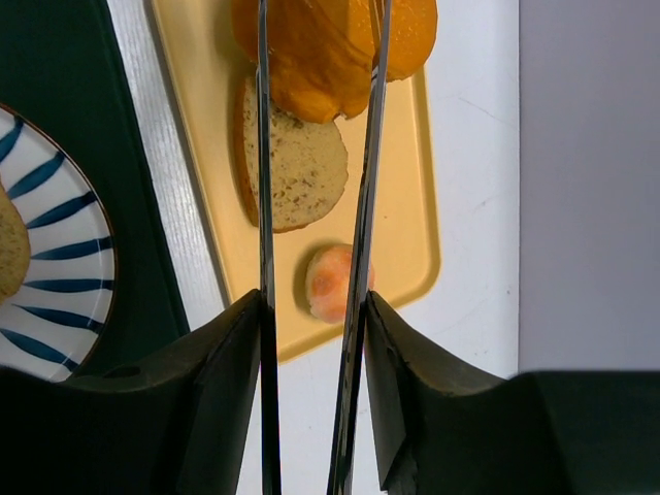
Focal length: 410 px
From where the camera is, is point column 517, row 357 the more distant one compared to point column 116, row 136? yes
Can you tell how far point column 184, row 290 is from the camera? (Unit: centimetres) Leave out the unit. 29.7
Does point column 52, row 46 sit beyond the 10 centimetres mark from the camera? yes
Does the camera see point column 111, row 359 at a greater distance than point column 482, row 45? no
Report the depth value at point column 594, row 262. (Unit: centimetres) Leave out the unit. 44.7
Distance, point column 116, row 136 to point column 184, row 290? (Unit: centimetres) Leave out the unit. 11.5
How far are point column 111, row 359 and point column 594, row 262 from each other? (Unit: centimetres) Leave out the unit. 47.9
